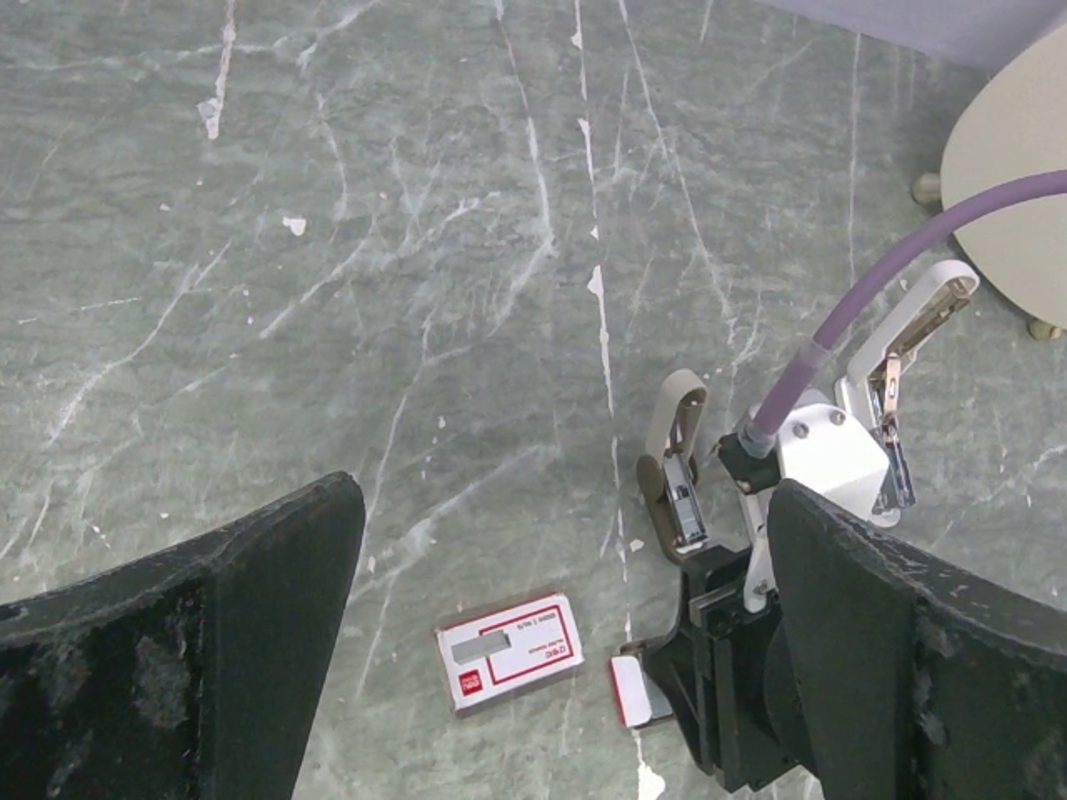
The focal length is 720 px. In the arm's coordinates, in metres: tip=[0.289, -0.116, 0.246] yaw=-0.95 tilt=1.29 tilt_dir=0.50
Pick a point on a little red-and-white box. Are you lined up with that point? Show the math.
Little red-and-white box: pixel (512, 645)
Going straight down, the gripper lands at: (398, 604)
Gap right in the picture ≈ 0.054 m
Gap up in the picture ≈ -0.018 m
Picture right, in the arm's axes = (cos(yaw), sin(yaw)) = (cos(-0.95), sin(-0.95)) = (0.582, -0.813)
Picture up, in the arm's axes = (-sin(yaw), cos(yaw)) = (0.813, 0.582)
Move = gap right × picture right + gap up × picture up = 0.054 × (0.582, -0.813) + (-0.018) × (0.813, 0.582) = (0.017, -0.054) m
Target = tip + move = (0.289, -0.116) + (0.017, -0.054) = (0.306, -0.170) m
Distance to move = √(0.017² + (-0.054)²) = 0.057 m
Lined up (within 0.02 m)? 0.057 ≥ 0.02, so no
